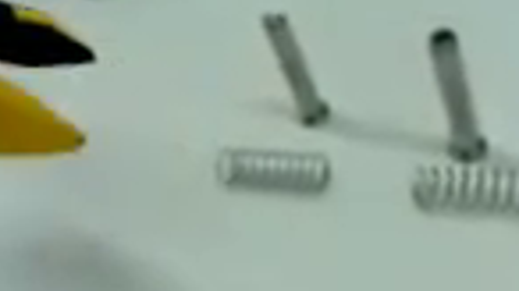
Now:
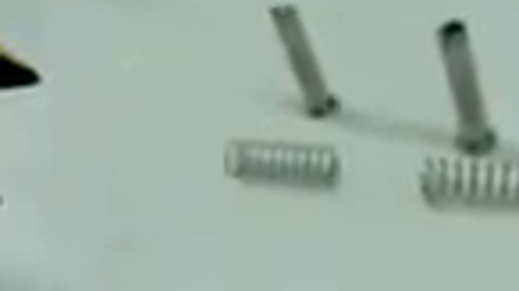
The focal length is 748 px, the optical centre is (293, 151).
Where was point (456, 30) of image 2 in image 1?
[447, 37]
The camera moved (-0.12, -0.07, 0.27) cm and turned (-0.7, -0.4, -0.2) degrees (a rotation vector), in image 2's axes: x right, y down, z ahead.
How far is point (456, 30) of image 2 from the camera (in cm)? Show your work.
Match in image 1: (447, 37)
Lens distortion: small
Corrected for the turn = (447, 37) rotated by (0.7, 0.4, 0.2) degrees = (453, 28)
Disparity in x = 453 − 456 = -3 px, too small to triangulate
Estimated depth ≈ 26.9 cm
